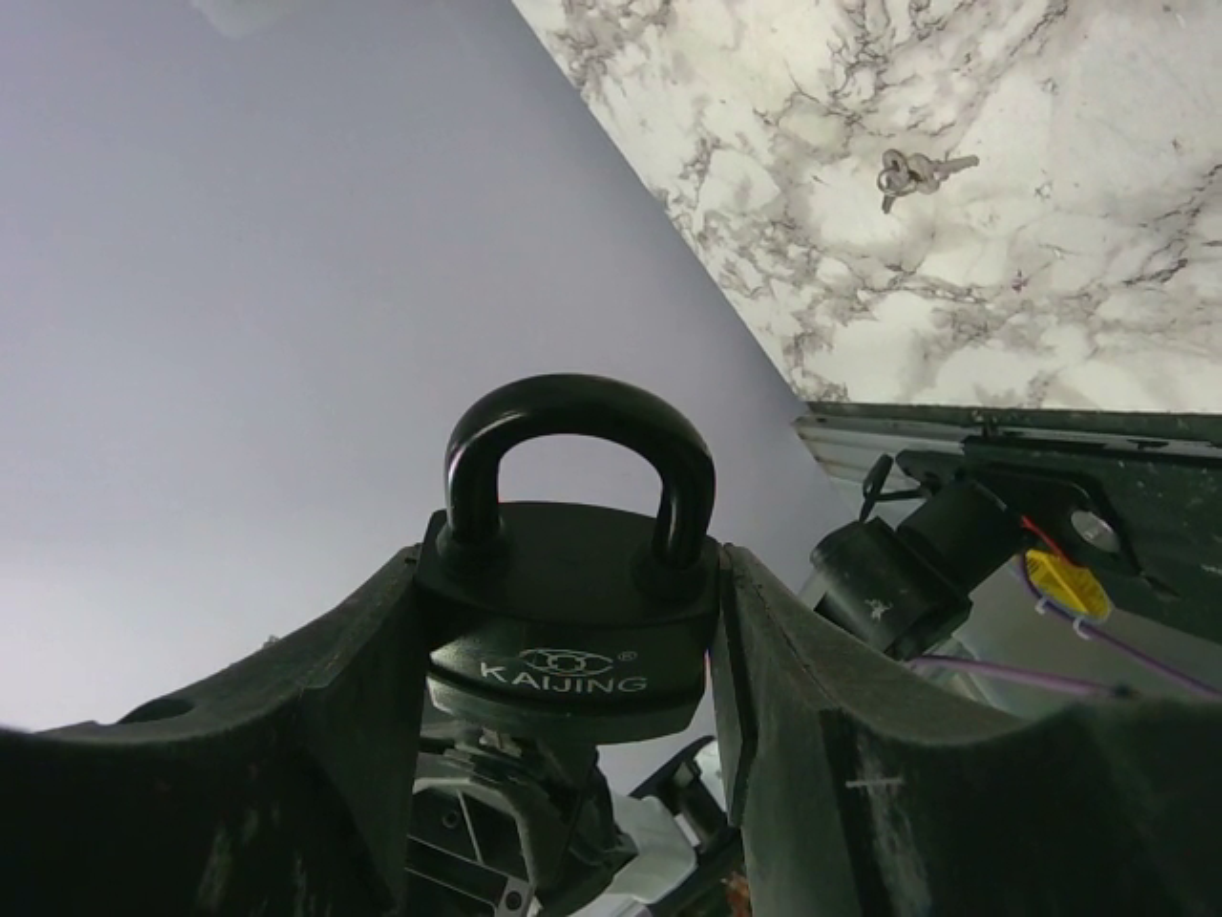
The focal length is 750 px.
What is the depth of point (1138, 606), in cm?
44.2
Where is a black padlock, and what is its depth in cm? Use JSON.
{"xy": [569, 612], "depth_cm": 12.3}
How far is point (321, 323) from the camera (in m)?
0.688
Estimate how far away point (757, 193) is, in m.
0.506
